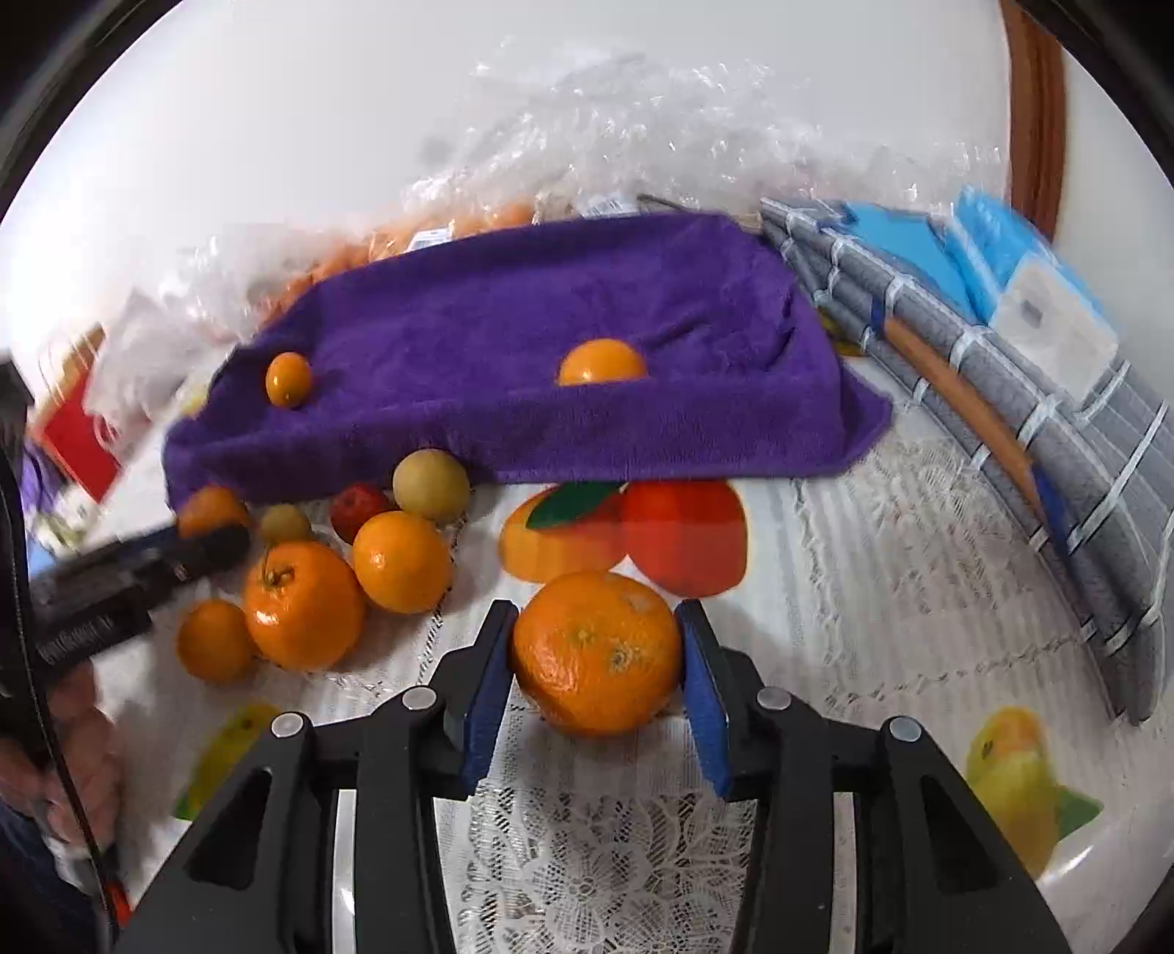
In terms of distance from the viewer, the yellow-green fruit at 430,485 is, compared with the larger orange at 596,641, farther.
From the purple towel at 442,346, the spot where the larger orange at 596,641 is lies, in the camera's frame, 3.5 inches to the right, 4.7 inches down and 5.5 inches back.
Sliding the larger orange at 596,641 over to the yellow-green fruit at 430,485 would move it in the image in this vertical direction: up.
